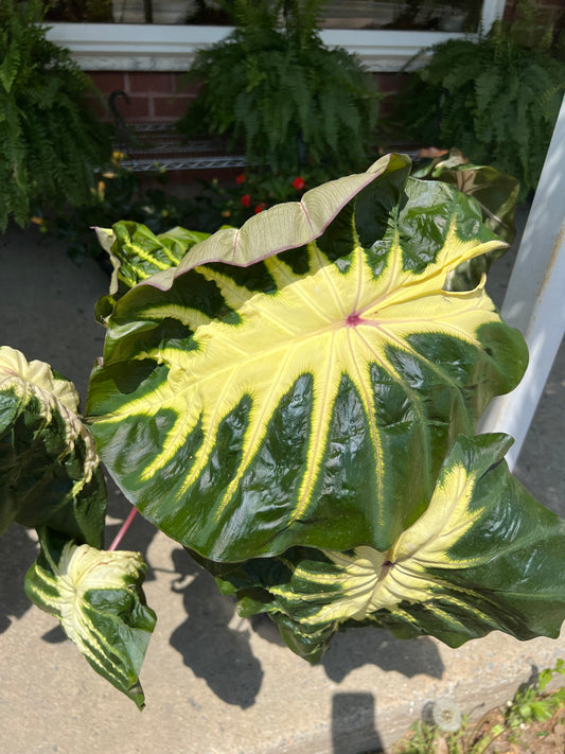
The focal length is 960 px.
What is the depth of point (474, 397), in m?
2.579
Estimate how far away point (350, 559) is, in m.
2.660
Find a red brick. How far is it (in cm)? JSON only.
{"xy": [151, 82], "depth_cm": 432.5}
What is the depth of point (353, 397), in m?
2.490
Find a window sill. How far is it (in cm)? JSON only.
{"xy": [191, 39], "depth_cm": 427.5}
